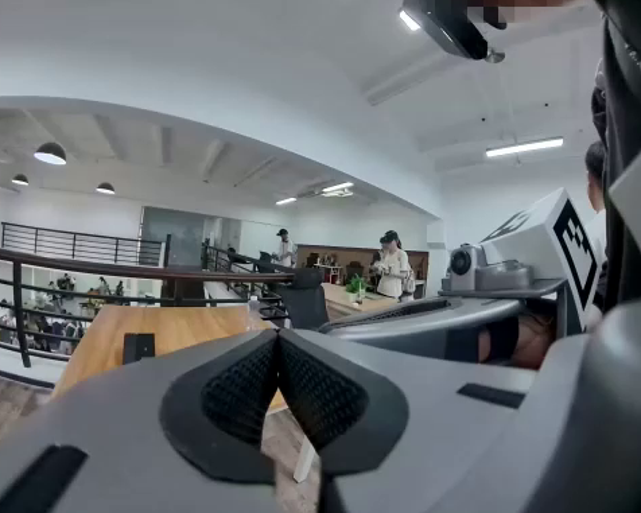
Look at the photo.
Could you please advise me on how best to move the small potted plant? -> Hold it by the pot and keep it upright.
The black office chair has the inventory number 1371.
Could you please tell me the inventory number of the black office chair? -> It is 1371.
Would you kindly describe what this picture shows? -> A wide-angle view past a grey and black gripper shows a bright, white-walled upper-floor office with wooden tables, dark railings, a potted plant and a few people.
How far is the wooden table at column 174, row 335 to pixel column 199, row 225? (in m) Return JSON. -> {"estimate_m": 5.35}
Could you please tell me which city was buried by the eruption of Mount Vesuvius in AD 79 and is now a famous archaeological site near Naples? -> The city was Pompeii.
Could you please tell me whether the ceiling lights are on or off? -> They are on.
